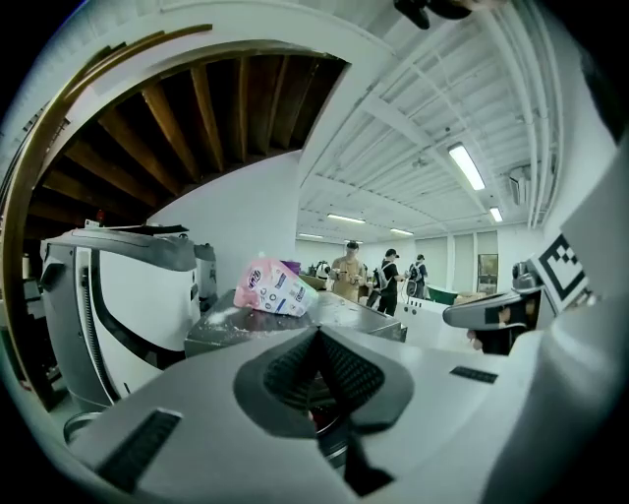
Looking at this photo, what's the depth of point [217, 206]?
1.37 metres or so.
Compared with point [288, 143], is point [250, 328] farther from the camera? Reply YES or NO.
NO
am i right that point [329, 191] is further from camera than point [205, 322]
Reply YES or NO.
YES
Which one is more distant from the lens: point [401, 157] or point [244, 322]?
Point [401, 157], by depth.
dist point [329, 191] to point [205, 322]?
Somewhere around 3.12 metres.
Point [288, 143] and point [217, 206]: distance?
Roughly 1.08 metres in a straight line.
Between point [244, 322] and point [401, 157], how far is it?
approx 2.56 metres
